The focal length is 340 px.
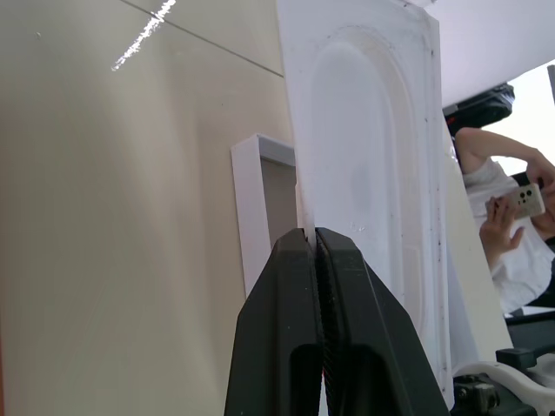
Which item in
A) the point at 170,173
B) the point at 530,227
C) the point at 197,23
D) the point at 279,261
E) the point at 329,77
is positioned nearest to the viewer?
the point at 279,261

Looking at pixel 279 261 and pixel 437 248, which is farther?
pixel 437 248

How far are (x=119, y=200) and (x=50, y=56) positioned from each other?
6.3 centimetres

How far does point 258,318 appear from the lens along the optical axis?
6.4 cm

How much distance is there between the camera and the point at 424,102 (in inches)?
6.01

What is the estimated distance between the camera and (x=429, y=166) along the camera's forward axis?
0.517 feet

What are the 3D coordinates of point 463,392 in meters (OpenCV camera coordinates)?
(0.103, 0.102, 0.186)

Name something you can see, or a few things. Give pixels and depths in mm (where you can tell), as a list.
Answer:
- box [254, 203]: 193 mm
- phone [527, 200]

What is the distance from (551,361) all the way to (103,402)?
252mm

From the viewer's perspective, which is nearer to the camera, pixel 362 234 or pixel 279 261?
pixel 279 261

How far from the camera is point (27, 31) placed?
0.131m

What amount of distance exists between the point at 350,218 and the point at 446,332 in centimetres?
8.7

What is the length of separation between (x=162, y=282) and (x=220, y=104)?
11.1cm

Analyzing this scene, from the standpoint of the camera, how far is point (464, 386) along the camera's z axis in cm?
18.8

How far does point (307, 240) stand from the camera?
8.8cm

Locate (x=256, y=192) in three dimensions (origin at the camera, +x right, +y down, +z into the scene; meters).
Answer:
(-0.012, -0.009, 0.194)

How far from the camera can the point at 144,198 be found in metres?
0.150

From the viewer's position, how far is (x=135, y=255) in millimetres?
139
